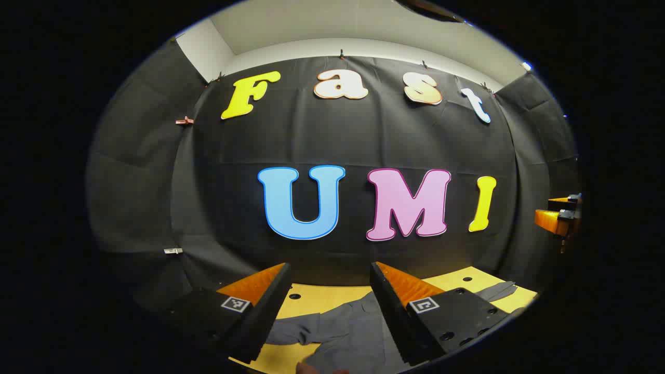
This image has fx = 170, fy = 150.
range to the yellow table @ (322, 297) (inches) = 23.0
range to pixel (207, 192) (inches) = 22.8
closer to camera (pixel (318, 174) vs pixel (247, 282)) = pixel (247, 282)
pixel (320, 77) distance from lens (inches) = 23.5
